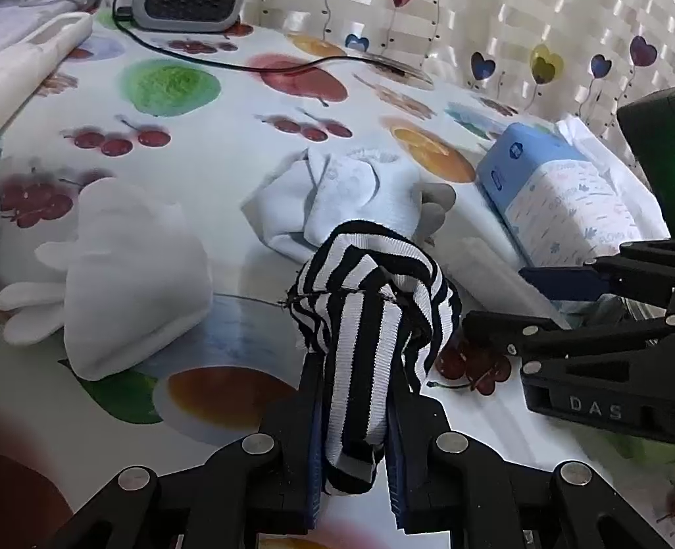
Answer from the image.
Estimate the camera's range to the surface at <228, 363>. (Unit: millimeters) Leave out the unit.
154
For this image, determine the depth of the surface at <123, 442>. (Unit: millimeters) Leave out the unit.
120
Depth to the surface at <37, 270>, please. (Unit: millimeters) Leave out the unit.
145
what's the real distance the surface at <437, 19> to the surface at <164, 221>
(Unit: millimeters) Leave out the unit.
608
What's the camera depth reading for the surface at <502, 220>? (Unit: millimeters) Leave out the unit.
289
Can you see whether the surface at <628, 280> or the surface at <437, 19> is farther from the camera?
surface at <437, 19>
Estimate the true distance between the surface at <228, 363> and the surface at <502, 220>. (Unit: millimeters) Leave out the unit.
228
Depth of the surface at <164, 221> from the viewer? (Unit: millimeters) Leave out the unit.
137
